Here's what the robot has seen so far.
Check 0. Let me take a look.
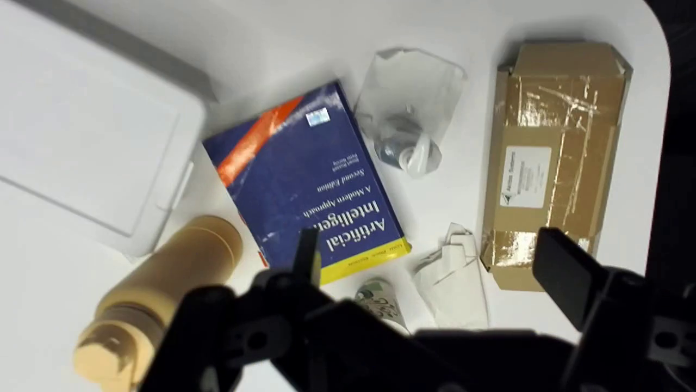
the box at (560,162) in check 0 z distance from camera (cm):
46.8
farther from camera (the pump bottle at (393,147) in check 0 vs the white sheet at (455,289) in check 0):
white sheet
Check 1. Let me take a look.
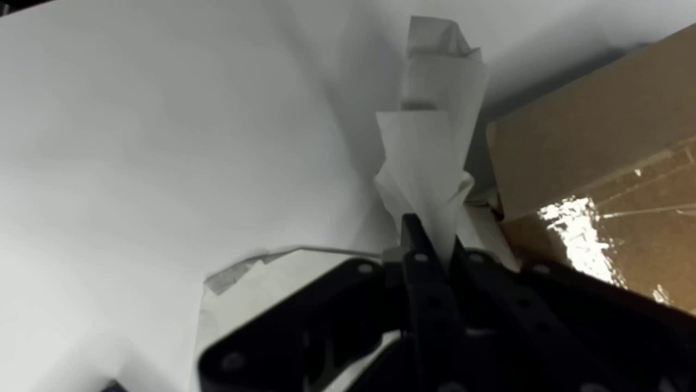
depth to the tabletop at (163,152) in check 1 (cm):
20.1
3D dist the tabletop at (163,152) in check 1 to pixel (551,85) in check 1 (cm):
19.6
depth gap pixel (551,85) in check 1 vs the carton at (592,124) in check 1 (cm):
4.1
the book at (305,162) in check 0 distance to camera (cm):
49.4
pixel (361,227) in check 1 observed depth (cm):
20.1
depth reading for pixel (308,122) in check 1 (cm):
20.0
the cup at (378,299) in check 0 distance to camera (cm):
53.2
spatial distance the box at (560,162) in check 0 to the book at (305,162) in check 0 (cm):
30.3
